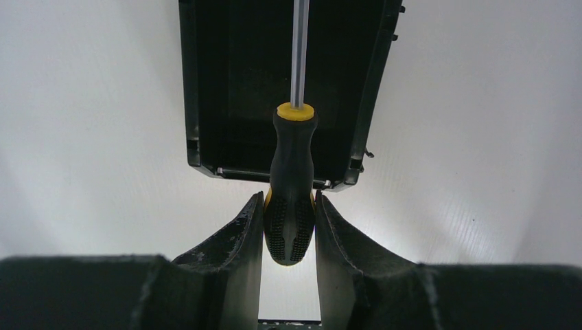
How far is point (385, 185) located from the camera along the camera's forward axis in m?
0.303

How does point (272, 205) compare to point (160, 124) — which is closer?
point (272, 205)

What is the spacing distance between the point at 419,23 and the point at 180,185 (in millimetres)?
268

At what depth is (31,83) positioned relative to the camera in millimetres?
263

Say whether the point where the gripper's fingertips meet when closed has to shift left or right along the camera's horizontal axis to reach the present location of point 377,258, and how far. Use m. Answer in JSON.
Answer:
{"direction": "right", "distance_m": 0.022}

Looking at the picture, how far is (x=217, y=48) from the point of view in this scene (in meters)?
0.213

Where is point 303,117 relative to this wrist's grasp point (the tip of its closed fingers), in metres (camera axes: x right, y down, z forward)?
(0.005, -0.036, -0.031)

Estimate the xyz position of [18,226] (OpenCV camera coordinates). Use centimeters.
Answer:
(-32.8, 7.3, 34.8)

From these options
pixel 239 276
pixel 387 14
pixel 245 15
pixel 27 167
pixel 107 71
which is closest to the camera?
pixel 239 276

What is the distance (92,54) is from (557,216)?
19.01 inches

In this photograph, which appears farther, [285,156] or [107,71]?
[107,71]

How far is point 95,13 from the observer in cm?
23.3

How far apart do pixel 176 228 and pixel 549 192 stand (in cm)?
40.4

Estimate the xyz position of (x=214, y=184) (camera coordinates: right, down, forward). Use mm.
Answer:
(-83, 20, 310)

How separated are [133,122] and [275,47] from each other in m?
0.153

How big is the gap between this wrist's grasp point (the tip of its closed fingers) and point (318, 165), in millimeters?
117

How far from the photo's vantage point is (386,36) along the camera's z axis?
6.42 inches

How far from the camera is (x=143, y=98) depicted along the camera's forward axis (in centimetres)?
26.6

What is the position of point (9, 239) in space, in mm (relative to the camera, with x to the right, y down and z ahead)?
(-348, 91, 359)

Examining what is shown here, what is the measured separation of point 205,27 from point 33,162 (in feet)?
0.859

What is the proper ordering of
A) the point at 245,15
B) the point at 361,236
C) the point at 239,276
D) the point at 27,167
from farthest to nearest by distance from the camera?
1. the point at 27,167
2. the point at 245,15
3. the point at 361,236
4. the point at 239,276

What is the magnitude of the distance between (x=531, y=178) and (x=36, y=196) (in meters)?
0.526

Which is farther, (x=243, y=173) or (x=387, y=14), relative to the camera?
(x=243, y=173)

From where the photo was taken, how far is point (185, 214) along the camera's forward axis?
33.1 centimetres

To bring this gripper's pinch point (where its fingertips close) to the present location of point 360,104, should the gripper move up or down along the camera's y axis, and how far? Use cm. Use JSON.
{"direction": "up", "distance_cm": 5.4}

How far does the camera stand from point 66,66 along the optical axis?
254mm

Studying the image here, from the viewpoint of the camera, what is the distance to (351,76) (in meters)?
0.219
